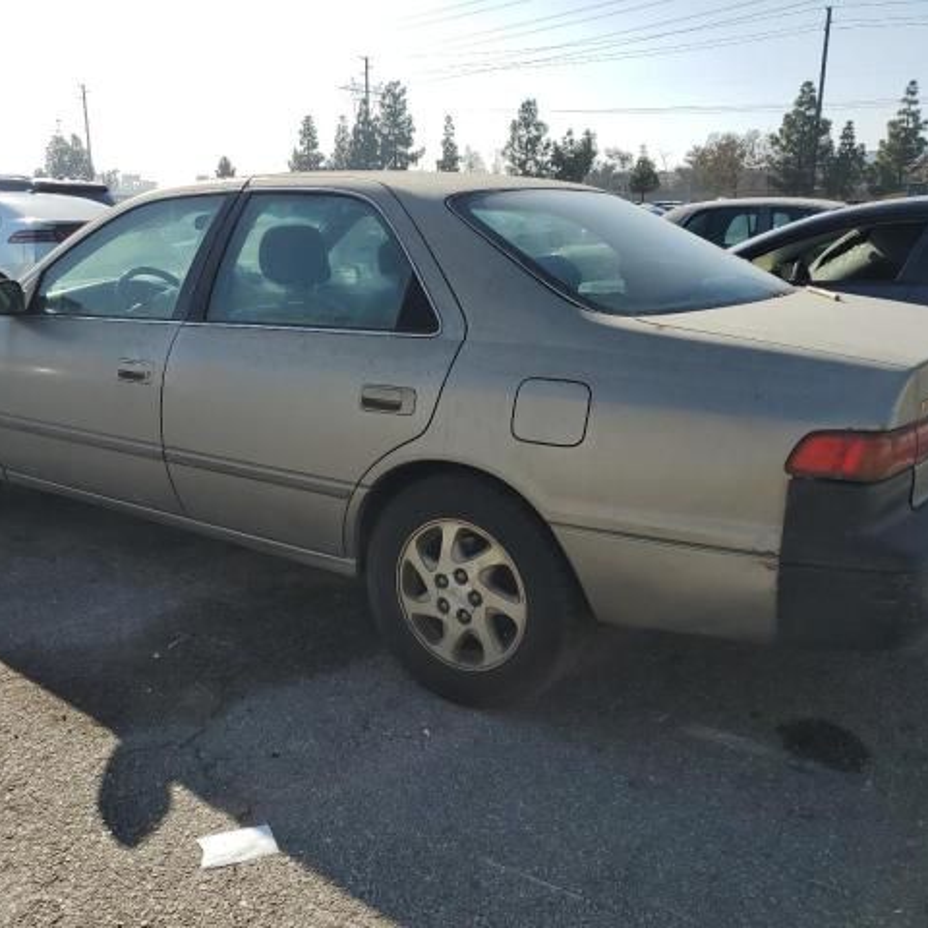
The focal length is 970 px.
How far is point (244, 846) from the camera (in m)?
2.455
